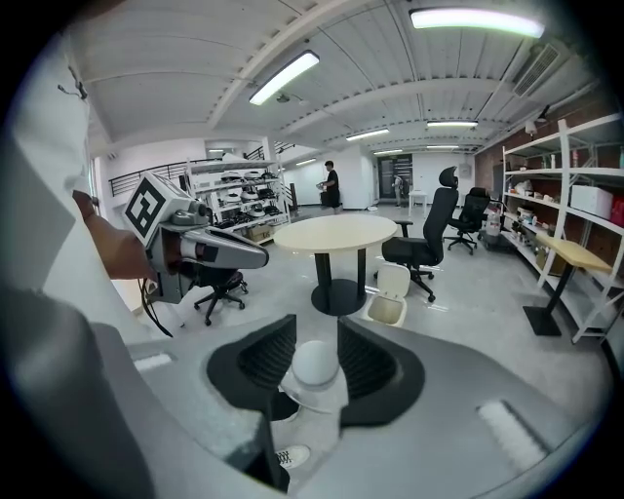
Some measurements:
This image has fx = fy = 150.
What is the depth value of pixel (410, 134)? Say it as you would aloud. three hundred seventy centimetres
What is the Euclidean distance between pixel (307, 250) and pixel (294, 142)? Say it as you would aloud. four hundred eighteen centimetres
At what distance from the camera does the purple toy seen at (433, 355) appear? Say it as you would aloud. no purple toy in view
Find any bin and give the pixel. (389, 297)
